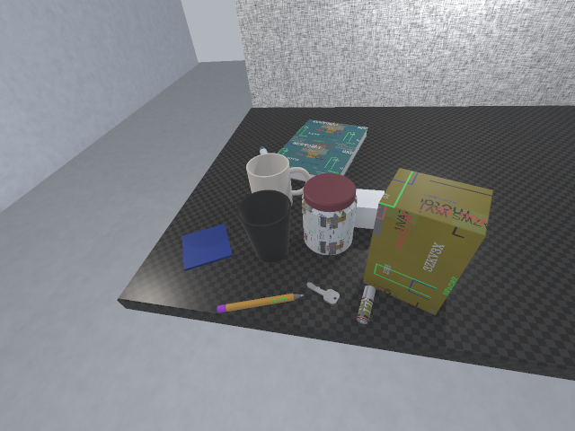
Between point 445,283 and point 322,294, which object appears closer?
point 445,283

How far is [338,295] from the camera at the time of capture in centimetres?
36.9

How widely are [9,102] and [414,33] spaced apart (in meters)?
2.753

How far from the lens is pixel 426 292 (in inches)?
12.74

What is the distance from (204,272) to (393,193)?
0.983 feet

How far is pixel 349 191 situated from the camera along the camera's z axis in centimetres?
36.5

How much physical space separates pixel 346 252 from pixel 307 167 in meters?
0.219

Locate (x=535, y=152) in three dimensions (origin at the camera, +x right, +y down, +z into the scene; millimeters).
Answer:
(534, -137, 578)

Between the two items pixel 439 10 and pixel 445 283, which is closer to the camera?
pixel 445 283

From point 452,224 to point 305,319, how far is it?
0.687 feet

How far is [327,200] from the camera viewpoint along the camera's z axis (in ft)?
1.166

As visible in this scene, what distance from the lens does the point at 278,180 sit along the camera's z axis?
452mm

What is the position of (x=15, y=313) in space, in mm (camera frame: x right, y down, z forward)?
(-1362, 493, 1342)

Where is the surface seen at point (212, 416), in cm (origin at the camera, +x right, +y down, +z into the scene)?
(-27.1, 72.5, 96.6)

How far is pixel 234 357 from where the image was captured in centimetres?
110.5

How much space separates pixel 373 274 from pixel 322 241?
84 mm

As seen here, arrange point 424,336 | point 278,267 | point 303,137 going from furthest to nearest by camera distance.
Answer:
point 303,137, point 278,267, point 424,336

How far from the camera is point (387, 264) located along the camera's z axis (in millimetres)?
330

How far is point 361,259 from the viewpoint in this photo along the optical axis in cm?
41.4

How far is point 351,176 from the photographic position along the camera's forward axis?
0.569m

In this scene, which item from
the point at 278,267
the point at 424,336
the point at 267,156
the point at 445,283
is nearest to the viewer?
the point at 445,283

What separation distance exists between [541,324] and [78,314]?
66.54 inches
